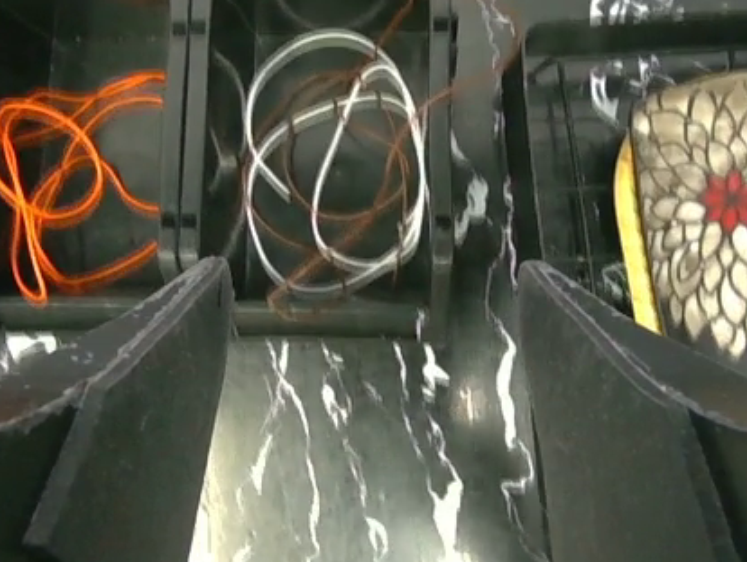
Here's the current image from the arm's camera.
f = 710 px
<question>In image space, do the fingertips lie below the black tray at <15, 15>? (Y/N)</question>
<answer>Y.</answer>
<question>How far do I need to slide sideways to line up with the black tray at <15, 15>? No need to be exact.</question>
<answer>Just about 19 centimeters left.</answer>
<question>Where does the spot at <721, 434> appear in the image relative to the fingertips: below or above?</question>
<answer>The spot at <721, 434> appears below the fingertips in the image.</answer>
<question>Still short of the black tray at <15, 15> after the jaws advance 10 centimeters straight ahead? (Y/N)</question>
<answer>Y</answer>
